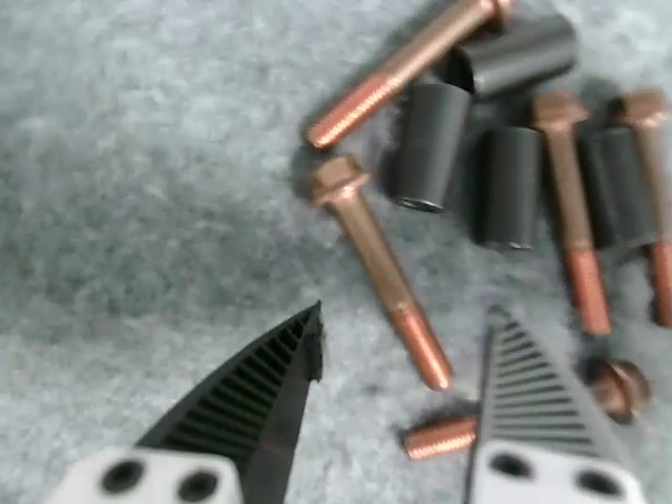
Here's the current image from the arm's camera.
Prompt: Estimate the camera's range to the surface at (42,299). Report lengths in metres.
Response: The depth is 0.127 m.

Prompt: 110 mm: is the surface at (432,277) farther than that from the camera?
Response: Yes.

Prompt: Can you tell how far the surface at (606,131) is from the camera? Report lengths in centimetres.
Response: I'd estimate 13.6 cm.

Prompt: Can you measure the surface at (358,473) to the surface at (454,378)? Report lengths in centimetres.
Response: It comes to 3.9 cm.

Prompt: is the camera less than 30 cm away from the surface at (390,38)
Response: Yes.

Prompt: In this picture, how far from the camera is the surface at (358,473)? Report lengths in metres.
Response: About 0.138 m.

